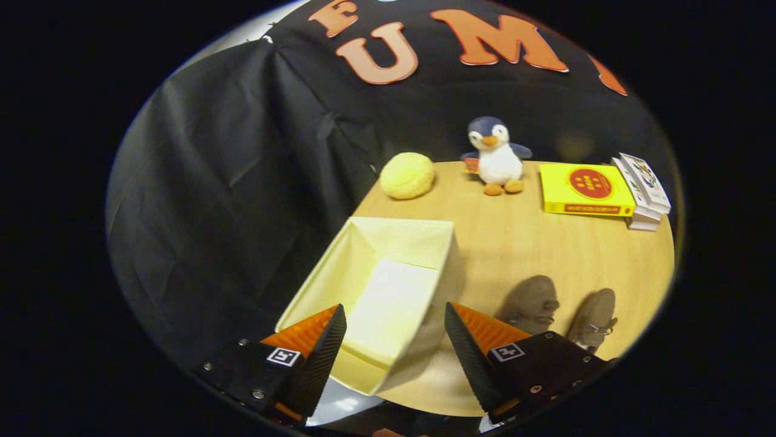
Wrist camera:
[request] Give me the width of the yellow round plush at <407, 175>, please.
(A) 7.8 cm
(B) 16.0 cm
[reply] B
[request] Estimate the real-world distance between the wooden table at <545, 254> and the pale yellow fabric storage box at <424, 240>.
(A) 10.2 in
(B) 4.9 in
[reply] A
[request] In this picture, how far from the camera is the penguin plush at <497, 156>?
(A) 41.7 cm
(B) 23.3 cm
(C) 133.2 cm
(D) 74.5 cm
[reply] A
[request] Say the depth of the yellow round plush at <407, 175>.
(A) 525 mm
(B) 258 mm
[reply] A
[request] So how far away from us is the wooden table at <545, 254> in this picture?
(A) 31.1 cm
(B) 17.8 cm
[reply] A
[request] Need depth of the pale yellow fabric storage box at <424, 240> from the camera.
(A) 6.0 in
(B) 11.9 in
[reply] B
